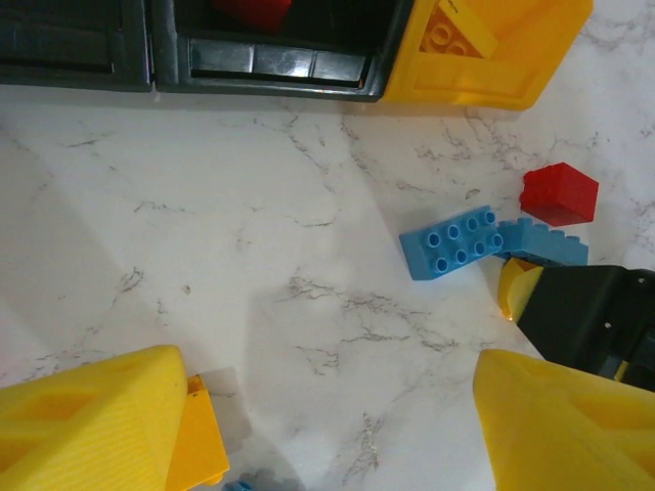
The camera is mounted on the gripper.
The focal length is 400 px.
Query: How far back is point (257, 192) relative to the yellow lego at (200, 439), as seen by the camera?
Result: 5.3 cm
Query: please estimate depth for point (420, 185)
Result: 26.9 cm
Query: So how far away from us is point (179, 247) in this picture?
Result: 20.8 cm
